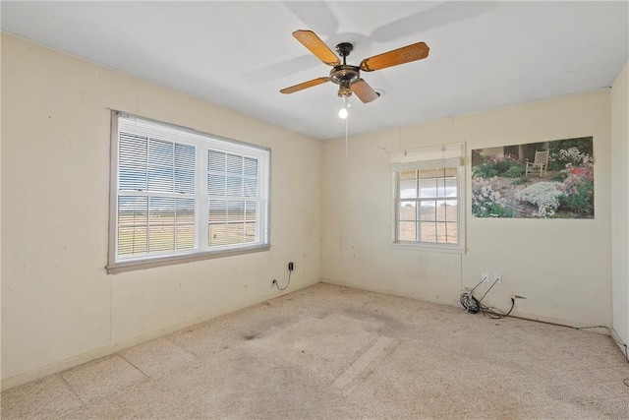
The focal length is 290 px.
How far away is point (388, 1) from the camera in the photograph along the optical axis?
69.8 inches

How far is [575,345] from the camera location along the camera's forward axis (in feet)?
8.94

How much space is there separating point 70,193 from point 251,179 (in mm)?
1999

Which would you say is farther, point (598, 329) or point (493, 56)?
point (598, 329)

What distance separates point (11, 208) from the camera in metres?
2.09

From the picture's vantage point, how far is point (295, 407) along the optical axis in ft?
6.14

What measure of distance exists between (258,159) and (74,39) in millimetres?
2258

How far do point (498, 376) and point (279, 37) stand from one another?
118 inches

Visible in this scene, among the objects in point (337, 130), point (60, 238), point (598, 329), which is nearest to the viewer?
point (60, 238)

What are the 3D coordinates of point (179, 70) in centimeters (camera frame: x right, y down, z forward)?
(-121, -125, 263)

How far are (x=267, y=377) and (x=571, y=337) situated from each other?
2.97 m

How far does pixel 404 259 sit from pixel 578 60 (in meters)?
2.85

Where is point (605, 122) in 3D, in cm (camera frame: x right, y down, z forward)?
(300, -90, 302)

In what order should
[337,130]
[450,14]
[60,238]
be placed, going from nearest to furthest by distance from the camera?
[450,14], [60,238], [337,130]

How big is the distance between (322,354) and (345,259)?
2427mm

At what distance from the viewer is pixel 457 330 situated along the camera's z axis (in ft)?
10.0

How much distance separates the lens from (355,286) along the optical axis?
477cm

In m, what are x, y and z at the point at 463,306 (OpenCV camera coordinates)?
(1.90, 1.23, 3.73)

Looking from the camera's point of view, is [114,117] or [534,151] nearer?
[114,117]

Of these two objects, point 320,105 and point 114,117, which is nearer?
point 114,117

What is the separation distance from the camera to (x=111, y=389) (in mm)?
2055

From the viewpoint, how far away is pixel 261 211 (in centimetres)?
415

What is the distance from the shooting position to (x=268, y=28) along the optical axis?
2.04 meters
